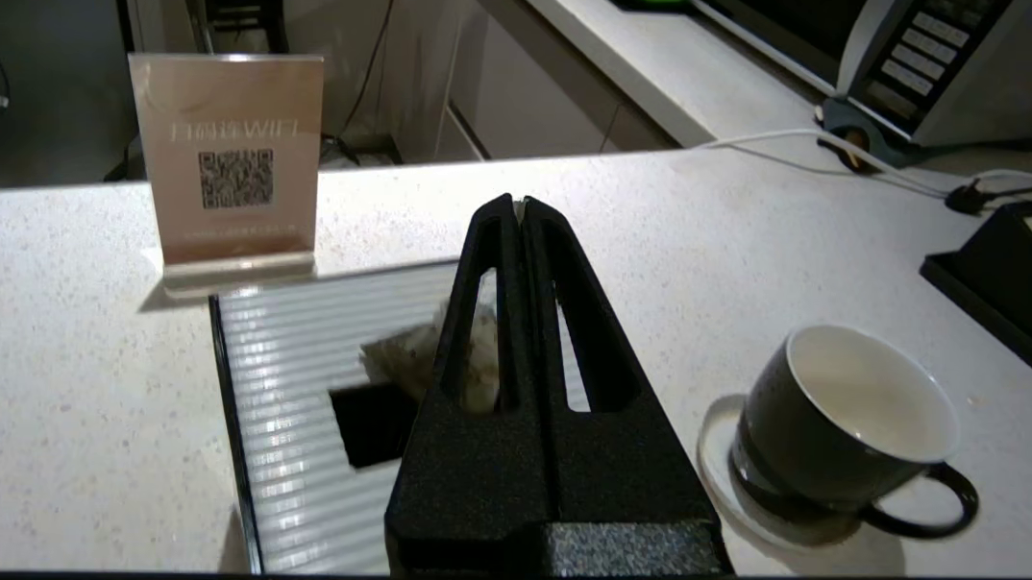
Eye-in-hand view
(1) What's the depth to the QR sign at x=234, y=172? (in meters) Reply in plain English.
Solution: The QR sign at x=234, y=172 appears at a camera distance of 0.387 m.
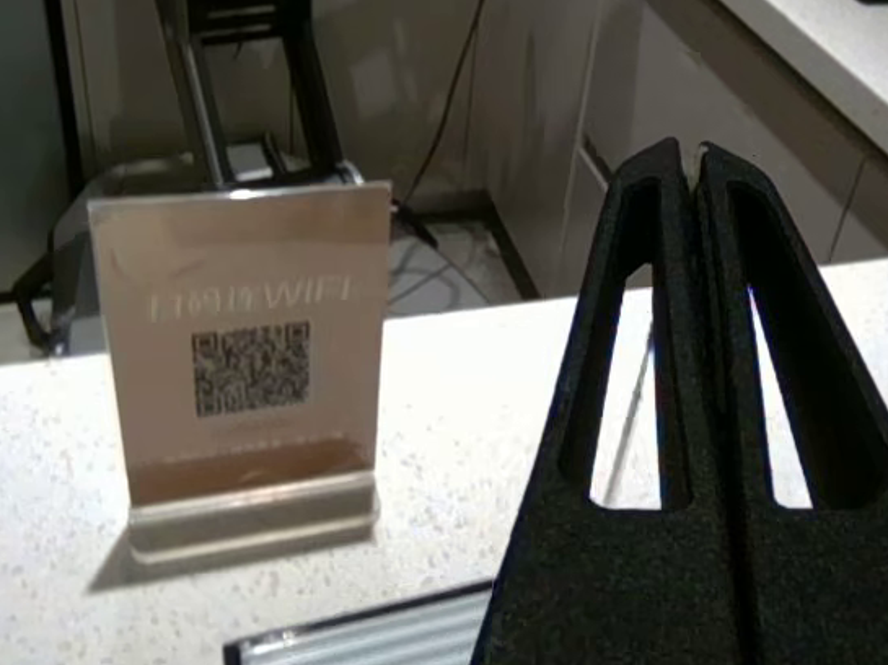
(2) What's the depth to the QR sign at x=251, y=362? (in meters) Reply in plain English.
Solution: The QR sign at x=251, y=362 appears at a camera distance of 0.410 m.
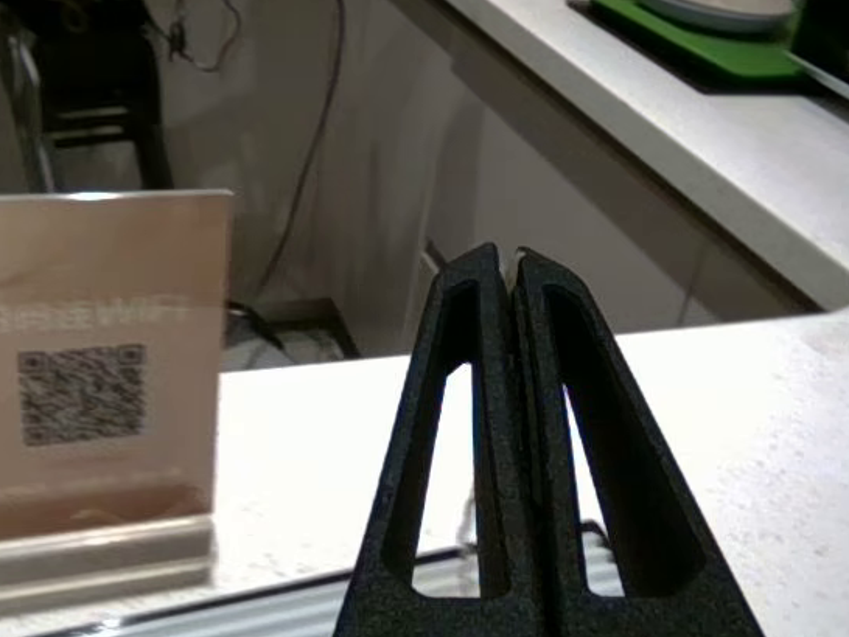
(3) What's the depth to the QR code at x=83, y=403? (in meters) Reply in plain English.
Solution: The QR code at x=83, y=403 appears at a camera distance of 0.375 m.
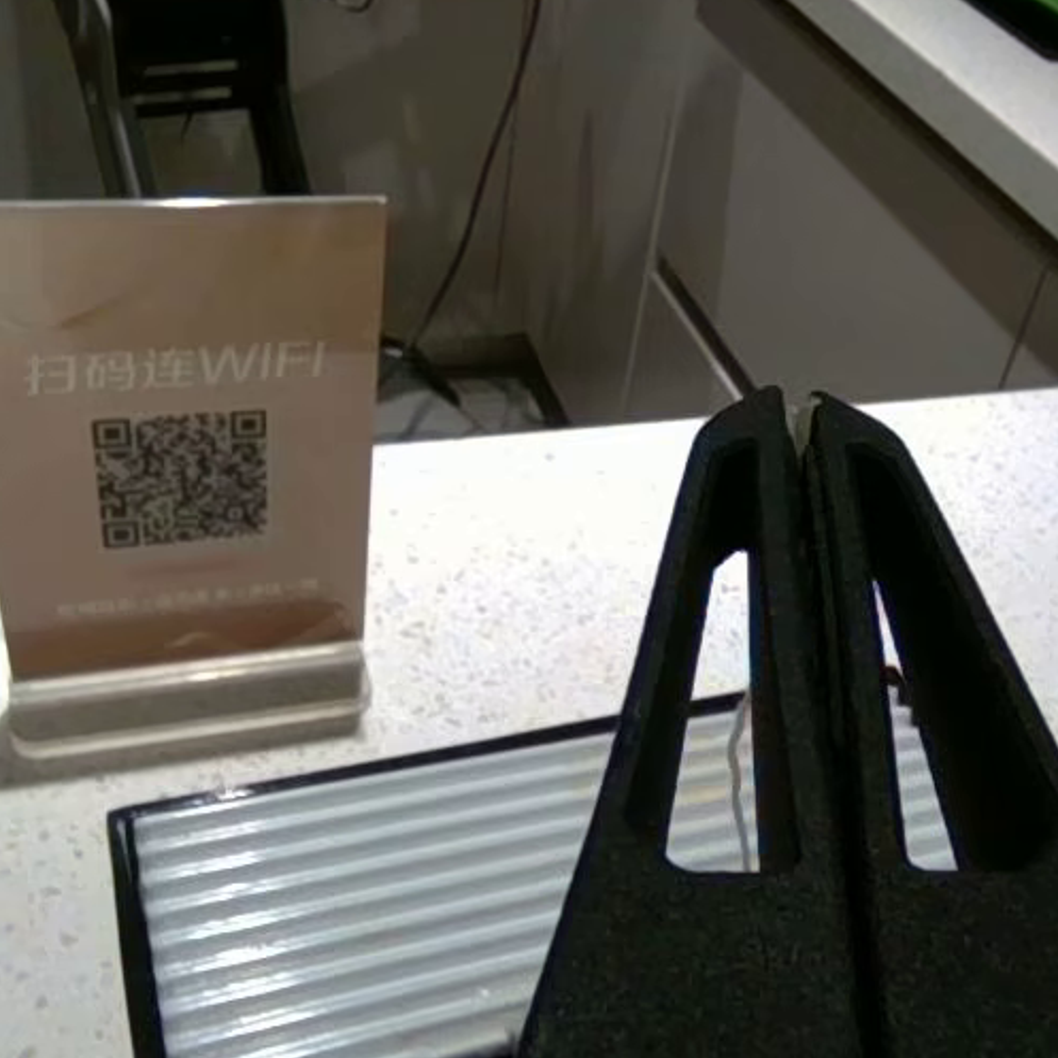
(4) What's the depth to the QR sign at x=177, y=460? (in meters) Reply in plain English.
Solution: The QR sign at x=177, y=460 appears at a camera distance of 0.365 m.
